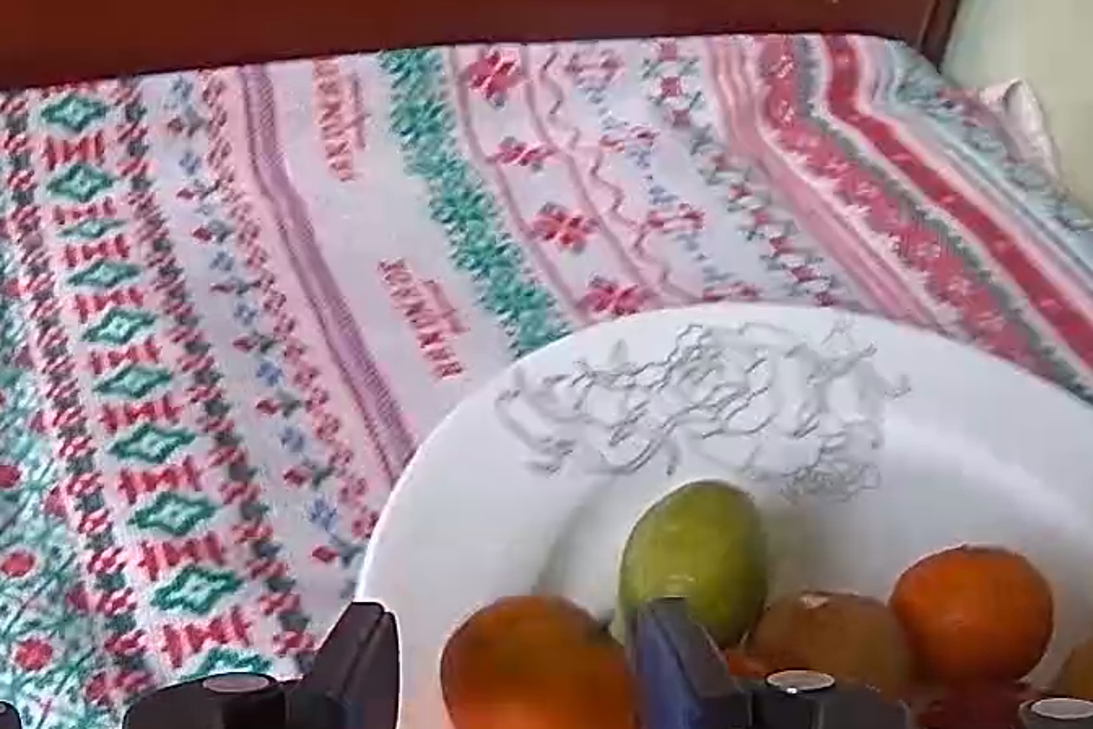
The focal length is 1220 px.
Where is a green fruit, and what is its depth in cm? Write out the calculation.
Location: (696, 549)
Edges: (623, 556), (767, 568)
Span in pixels = sqrt((767 - 623)^2 + (568 - 556)^2) = 144 px
Physical span: about 2.6 cm
Depth = focal length * physical span / span in pixels = 1220 * 2.6 / 144 = 22.0 cm
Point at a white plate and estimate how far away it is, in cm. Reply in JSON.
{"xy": [877, 446], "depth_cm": 27.8}
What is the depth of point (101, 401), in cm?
24.7
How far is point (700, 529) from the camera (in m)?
0.216
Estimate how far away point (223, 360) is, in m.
0.264
